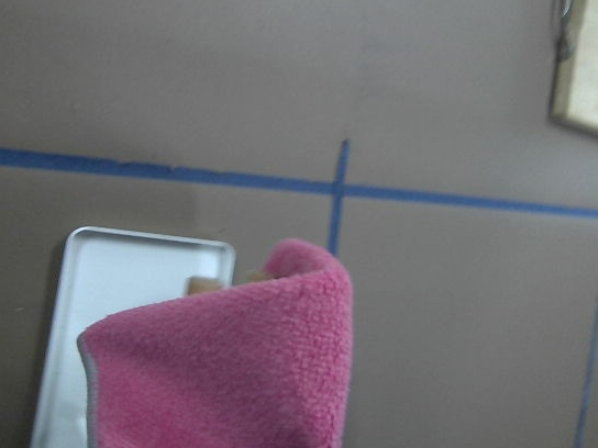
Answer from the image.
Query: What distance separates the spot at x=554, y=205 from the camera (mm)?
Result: 549 mm
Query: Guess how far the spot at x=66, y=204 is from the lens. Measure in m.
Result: 0.298 m
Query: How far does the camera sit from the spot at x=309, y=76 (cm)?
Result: 37.4 cm
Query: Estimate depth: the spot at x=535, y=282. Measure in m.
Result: 0.547 m
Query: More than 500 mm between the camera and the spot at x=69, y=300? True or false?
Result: False
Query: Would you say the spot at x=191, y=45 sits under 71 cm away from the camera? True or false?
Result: True
